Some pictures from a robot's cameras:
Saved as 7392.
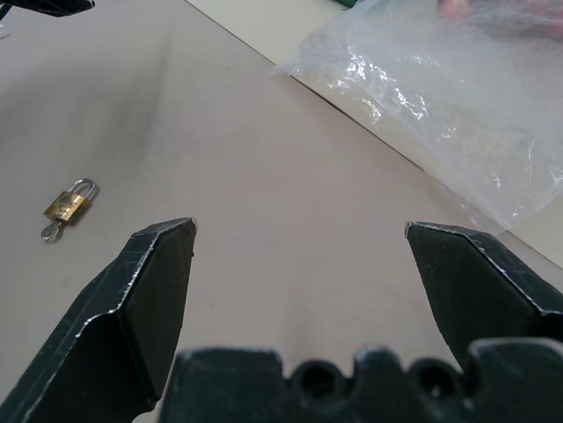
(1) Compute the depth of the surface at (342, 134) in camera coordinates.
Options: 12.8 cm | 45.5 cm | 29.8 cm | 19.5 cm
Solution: 29.8 cm
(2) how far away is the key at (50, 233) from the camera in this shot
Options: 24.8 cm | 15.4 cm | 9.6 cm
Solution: 24.8 cm
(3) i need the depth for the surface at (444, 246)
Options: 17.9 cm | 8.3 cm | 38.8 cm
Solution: 8.3 cm
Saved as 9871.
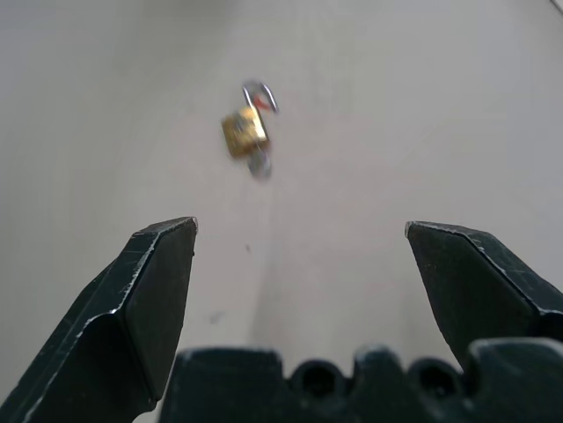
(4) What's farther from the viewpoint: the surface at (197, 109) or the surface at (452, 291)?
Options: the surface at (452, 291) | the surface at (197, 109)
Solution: the surface at (197, 109)
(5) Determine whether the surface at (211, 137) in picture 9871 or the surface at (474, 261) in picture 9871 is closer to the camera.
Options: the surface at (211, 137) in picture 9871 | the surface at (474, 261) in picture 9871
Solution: the surface at (474, 261) in picture 9871
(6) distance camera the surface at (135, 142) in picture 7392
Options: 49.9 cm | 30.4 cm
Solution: 30.4 cm
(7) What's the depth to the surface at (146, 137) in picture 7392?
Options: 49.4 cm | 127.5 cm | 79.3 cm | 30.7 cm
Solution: 30.7 cm
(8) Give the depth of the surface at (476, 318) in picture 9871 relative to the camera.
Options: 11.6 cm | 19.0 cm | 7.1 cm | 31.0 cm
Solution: 7.1 cm
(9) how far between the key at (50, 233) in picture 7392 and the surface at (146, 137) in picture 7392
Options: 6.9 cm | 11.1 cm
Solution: 11.1 cm
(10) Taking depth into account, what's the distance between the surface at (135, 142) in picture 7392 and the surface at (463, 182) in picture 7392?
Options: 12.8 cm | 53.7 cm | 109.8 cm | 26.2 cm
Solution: 26.2 cm
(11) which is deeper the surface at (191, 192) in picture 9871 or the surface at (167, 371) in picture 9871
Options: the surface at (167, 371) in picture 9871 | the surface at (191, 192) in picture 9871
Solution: the surface at (191, 192) in picture 9871
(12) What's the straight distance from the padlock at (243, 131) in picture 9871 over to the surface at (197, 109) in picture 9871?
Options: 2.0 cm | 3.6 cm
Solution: 3.6 cm
